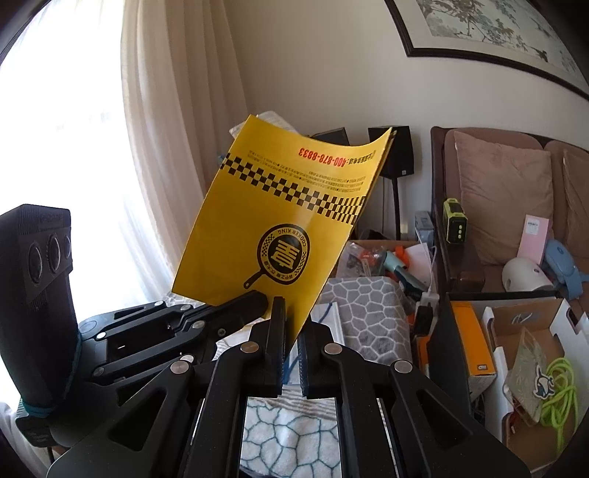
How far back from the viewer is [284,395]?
0.845 ft

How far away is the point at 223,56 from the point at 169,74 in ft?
1.562

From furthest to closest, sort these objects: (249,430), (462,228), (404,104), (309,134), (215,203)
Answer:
(309,134), (404,104), (462,228), (249,430), (215,203)

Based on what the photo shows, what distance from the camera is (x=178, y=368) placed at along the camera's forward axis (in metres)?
0.064

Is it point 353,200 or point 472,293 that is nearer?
point 353,200

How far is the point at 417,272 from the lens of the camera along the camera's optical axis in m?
0.699

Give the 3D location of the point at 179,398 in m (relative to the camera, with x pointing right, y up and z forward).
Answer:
(-0.034, -0.047, 0.052)

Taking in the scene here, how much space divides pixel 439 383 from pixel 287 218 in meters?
0.294

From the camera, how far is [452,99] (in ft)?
2.323

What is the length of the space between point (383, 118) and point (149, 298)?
127.8 cm

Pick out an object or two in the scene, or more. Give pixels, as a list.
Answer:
- brown sofa (504,191)
- coiled green cord (559,396)

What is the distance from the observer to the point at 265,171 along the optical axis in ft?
0.462

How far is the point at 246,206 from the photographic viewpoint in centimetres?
14.0

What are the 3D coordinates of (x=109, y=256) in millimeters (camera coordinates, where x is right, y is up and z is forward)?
(-582, -38, 571)

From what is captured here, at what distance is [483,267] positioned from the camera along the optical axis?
0.398m

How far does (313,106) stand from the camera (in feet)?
3.326

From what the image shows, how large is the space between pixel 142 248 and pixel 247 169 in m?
0.666
